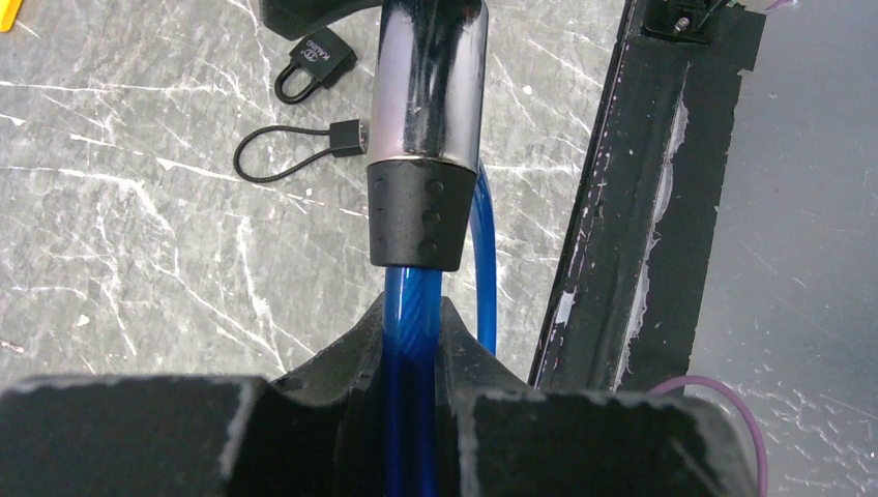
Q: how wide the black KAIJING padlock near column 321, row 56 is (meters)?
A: 0.053 meters
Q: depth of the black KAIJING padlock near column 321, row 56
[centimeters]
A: About 45.5 centimeters from the camera.
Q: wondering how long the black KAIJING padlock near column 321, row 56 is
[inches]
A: I'd put the black KAIJING padlock near column 321, row 56 at 3.6 inches.
